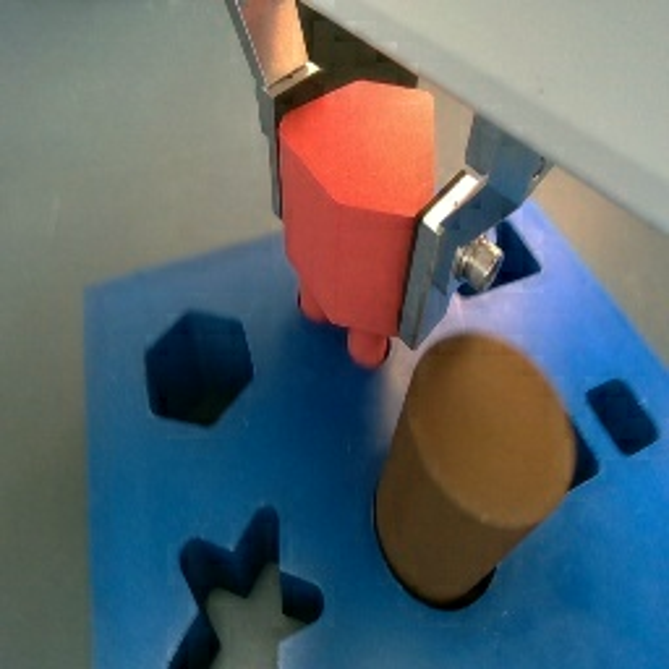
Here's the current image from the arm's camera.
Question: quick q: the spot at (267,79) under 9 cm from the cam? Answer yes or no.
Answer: No.

